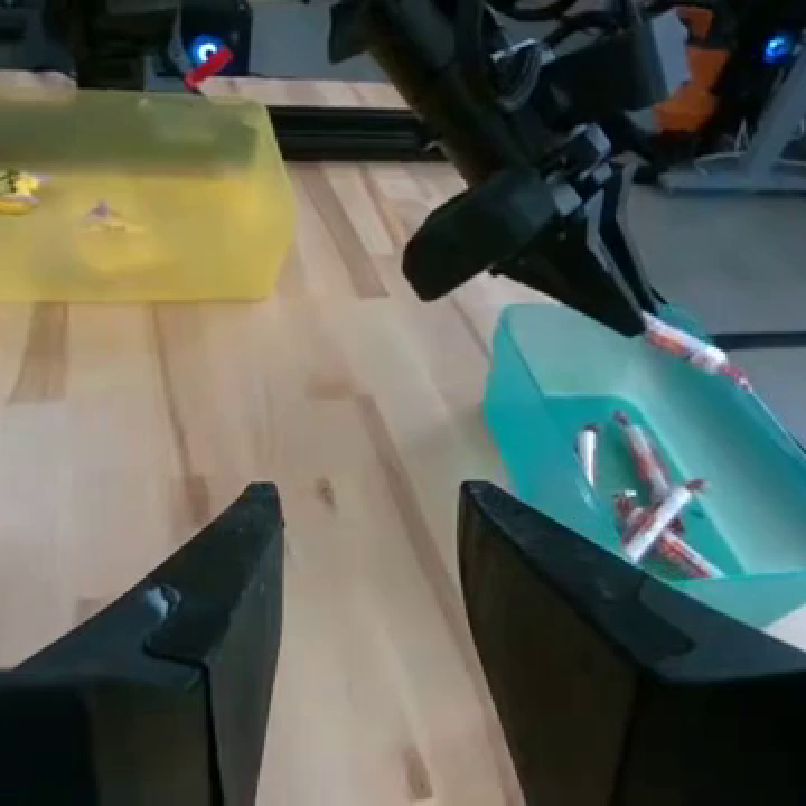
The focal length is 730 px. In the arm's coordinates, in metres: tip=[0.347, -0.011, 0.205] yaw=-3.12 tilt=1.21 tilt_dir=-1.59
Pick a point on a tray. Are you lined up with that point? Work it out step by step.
Tray: pixel (771, 527)
Going straight down, the gripper lands: below the image
Gap right in the image ≈ 0.246 m
Gap up in the image ≈ 0.172 m
Image right, in the arm's axes = (cos(yaw), sin(yaw)) = (cos(-3.12), sin(-3.12)) = (-1.000, -0.022)
Image up, in the arm's axes = (-sin(yaw), cos(yaw)) = (0.022, -1.000)
Move = gap right · image right + gap up · image up = 0.246 · (-1.000, -0.022) + 0.172 · (0.022, -1.000) = (-0.242, -0.177) m
Target = tip + move = (0.347, -0.011) + (-0.242, -0.177) = (0.105, -0.188) m
Length of the move = √((-0.242)² + (-0.177)²) = 0.300 m
Lined up (within 0.02 m)? 0.300 ≥ 0.02, so no
